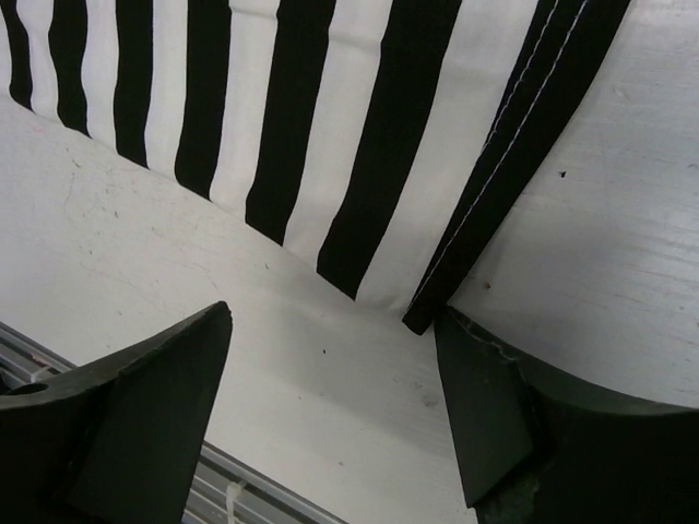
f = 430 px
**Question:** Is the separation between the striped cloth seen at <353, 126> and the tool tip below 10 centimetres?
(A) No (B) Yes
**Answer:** (B) Yes

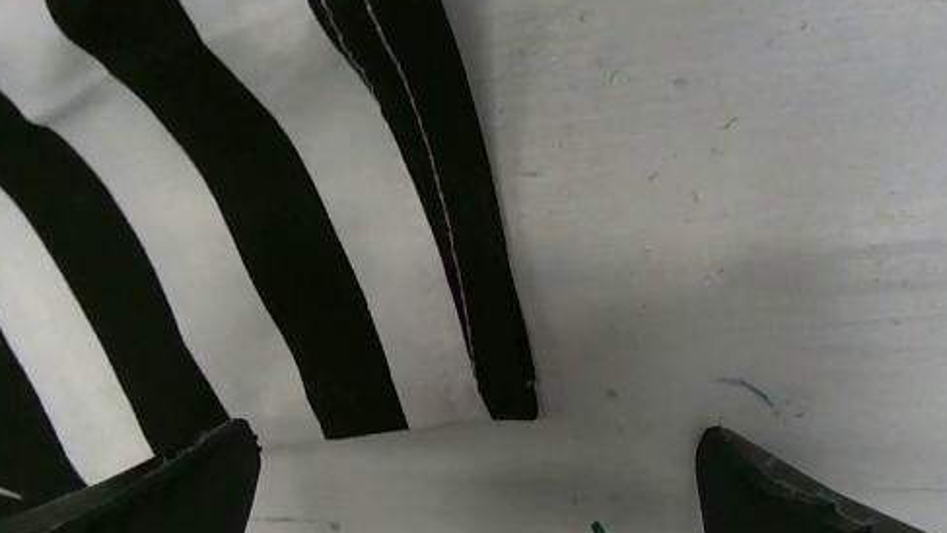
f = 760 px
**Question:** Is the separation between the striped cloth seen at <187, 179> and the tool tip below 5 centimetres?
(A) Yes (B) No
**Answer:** (B) No

